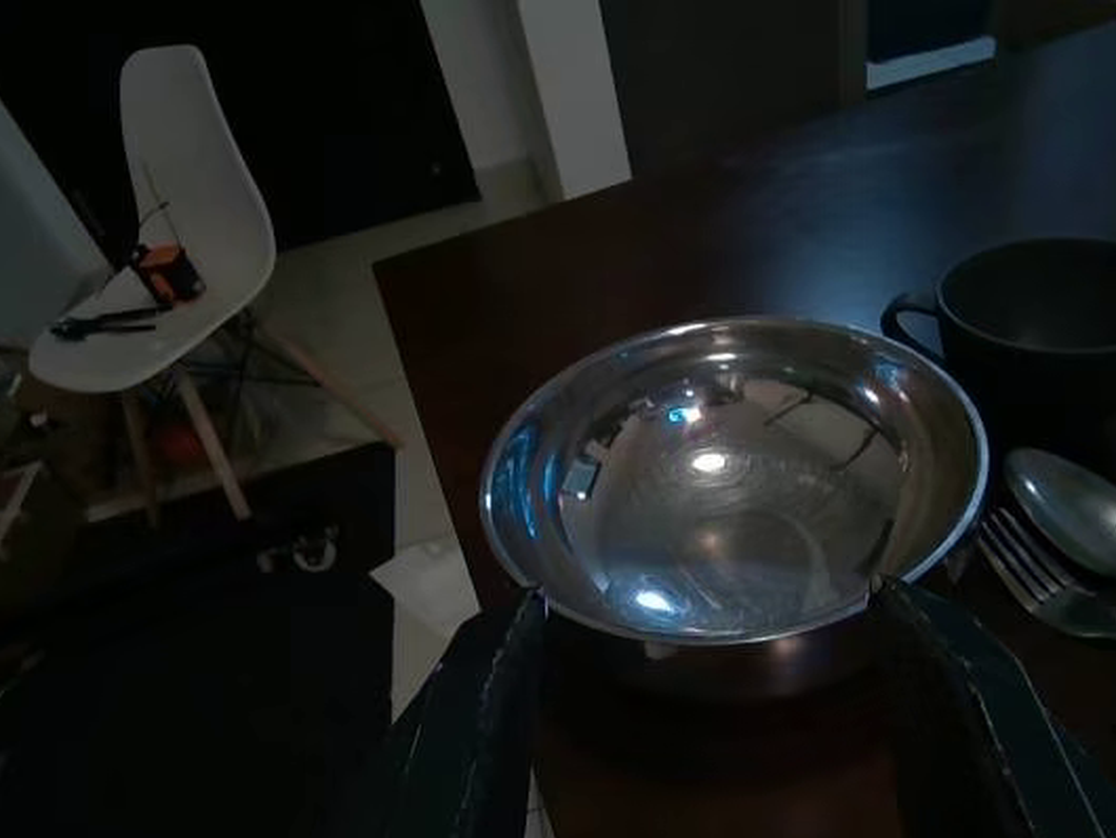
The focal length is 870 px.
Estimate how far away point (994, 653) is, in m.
0.086
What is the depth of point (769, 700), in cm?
30.2
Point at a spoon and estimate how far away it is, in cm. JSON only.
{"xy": [1106, 531], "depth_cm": 32.4}
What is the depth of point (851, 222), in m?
0.573
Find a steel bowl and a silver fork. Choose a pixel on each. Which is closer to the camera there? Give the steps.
Steel bowl: at (708, 485), depth: about 36.7 cm
Silver fork: at (1037, 580), depth: about 32.5 cm
Comparison: 32.5 < 36.7
Answer: silver fork
